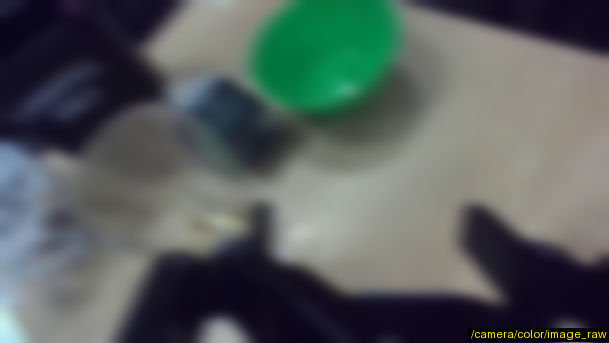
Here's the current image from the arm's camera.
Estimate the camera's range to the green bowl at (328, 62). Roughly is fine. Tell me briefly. Looks like 42 centimeters.
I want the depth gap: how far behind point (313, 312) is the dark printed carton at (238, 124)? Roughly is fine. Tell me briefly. My estimate is 28 centimeters.
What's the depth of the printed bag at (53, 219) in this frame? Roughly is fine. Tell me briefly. It's 39 centimeters away.
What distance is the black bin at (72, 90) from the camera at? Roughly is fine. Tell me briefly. I'd estimate 41 centimeters.
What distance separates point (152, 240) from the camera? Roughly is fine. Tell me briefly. About 16 centimeters.
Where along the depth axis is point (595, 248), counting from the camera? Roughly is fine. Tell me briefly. The camera is 26 centimeters from point (595, 248).
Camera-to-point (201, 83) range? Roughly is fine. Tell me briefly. Maybe 41 centimeters.
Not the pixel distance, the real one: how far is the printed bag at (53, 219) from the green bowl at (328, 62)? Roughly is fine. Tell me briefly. It's about 37 centimeters.
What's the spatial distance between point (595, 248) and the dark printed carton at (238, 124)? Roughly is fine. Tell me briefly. Roughly 32 centimeters.
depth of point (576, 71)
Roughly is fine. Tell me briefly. Close to 32 centimeters.
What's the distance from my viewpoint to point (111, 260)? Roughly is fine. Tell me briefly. It's 42 centimeters away.
